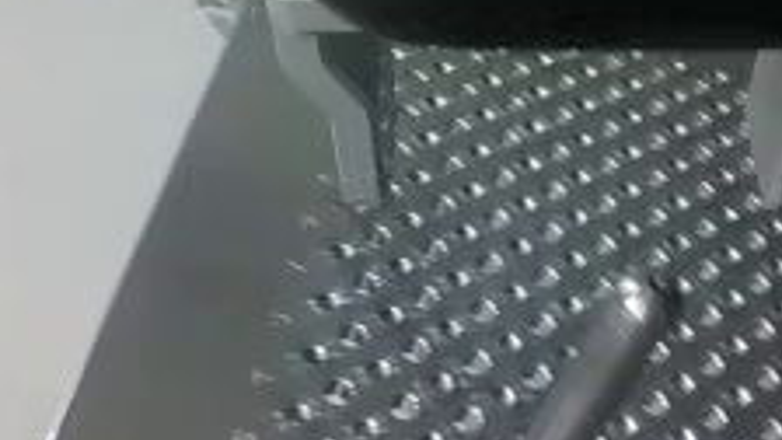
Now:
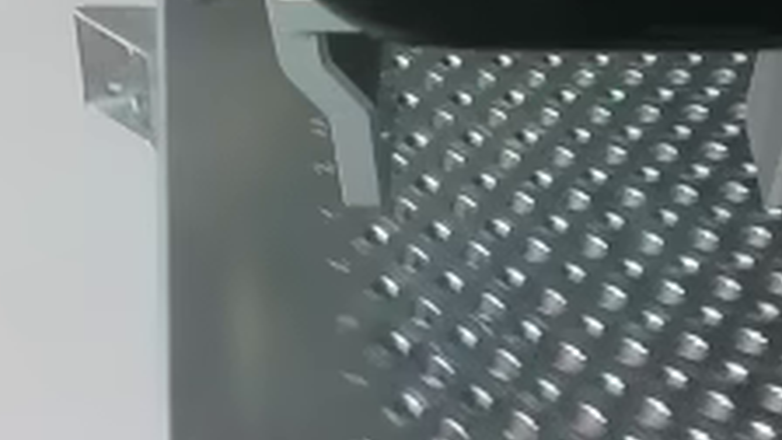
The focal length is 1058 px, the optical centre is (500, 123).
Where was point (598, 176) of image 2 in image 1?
[588, 182]
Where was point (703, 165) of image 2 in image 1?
[690, 203]
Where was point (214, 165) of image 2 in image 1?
[261, 75]
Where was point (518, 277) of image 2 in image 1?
[479, 241]
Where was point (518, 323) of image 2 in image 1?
[462, 276]
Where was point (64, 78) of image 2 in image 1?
out of view
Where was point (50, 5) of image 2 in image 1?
out of view
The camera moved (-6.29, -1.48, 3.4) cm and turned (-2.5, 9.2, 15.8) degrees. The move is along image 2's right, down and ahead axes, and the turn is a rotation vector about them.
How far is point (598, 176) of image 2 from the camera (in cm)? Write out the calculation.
Same point in image 1: (588, 182)
Lens distortion: small
Corrected for the turn = (588, 182) rotated by (2.5, -9.2, -15.8) degrees = (426, 133)
Shift in x = 426 − 598 = -172 px
Pixels from centre = 426 − 500 = -74 px
Depth = (focal length × move right − pixels from centre × move ahead) ÷ shift = (1058 × (-6.29) − (-74) × 3.4) ÷ (-172) = (-6654.82 − (-251.6)) ÷ (-172) = -6403.22 ÷ (-172) = 37.2 cm
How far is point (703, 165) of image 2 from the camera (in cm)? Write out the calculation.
Same point in image 1: (690, 203)
Lens distortion: small
Corrected for the turn = (690, 203) rotated by (2.5, -9.2, -15.8) degrees = (528, 126)
Shift in x = 528 − 703 = -175 px
Pixels from centre = 528 − 500 = 28 px
Depth = (focal length × move right − pixels from centre × move ahead) ÷ shift = (1058 × (-6.29) − 28 × 3.4) ÷ (-175) = (-6654.82 − 95.2) ÷ (-175) = -6750.02 ÷ (-175) = 38.6 cm
